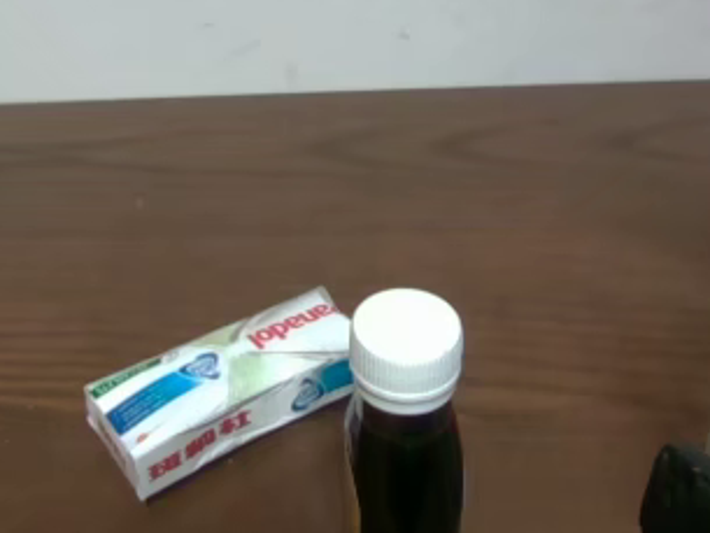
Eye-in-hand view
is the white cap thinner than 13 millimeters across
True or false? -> false
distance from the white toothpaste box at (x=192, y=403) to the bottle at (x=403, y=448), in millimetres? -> 110 millimeters
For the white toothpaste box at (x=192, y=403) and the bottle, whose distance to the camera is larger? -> the white toothpaste box
